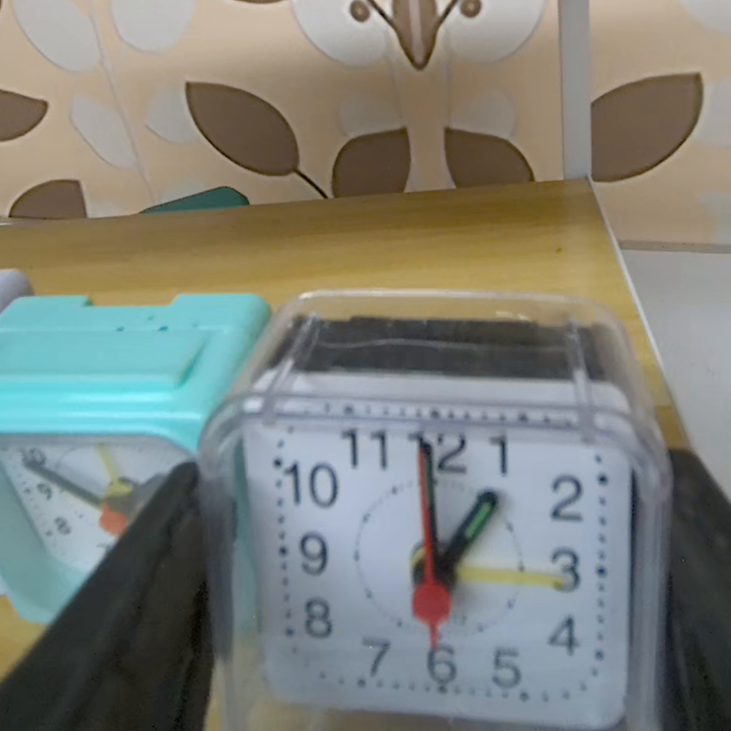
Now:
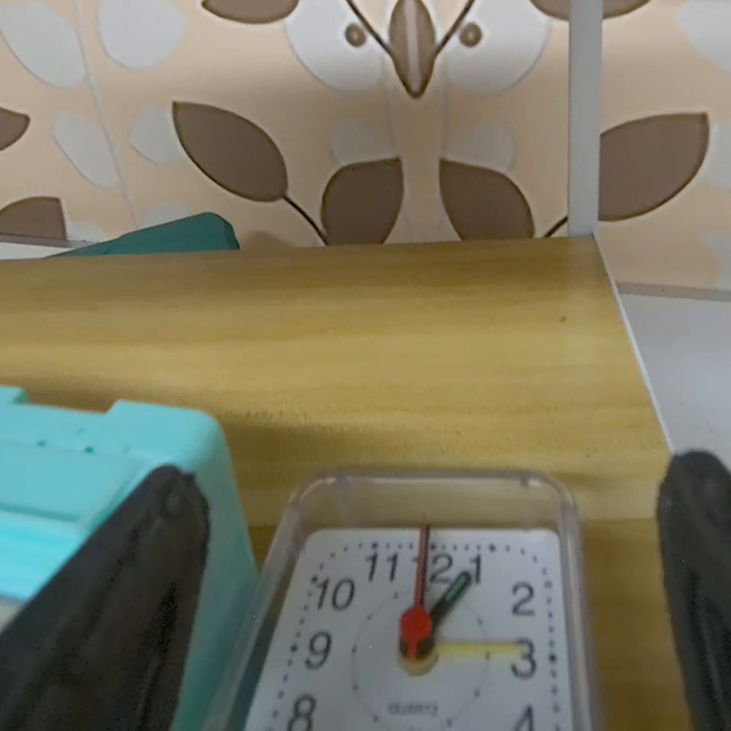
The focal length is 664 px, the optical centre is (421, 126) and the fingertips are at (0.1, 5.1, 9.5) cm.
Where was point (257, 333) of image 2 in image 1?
[282, 272]
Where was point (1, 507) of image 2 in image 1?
[101, 372]
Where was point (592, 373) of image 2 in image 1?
[586, 293]
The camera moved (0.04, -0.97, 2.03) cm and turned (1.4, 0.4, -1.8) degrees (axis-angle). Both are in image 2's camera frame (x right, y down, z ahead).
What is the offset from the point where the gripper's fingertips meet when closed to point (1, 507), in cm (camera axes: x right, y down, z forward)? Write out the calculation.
Same point in image 1: (101, 372)
Lens distortion: small
Corrected for the turn = (101, 372) rotated by (-1.4, -0.4, 1.8) degrees = (84, 381)
Disparity in y = 381 − 507 = -126 px
Pixels from centre = 381 − 126 = 255 px
Depth = (focal length × move down − pixels from centre × move ahead) ÷ disparity = (664 × (-0.97) − 255 × 2.03) ÷ (-126) = (-644.08 − 517.65) ÷ (-126) = -1161.73 ÷ (-126) = 9.2 cm
Right of the camera ≈ -5.9 cm
Down from the camera ≈ 4.9 cm
From the fingertips = (right, down, depth) − fingertips = (-5.9, 4.9, 9.2) − (0.1, 5.1, 9.5) = (-6.0, -0.2, -0.3) cm
Would closing now pinch that exact spot? no
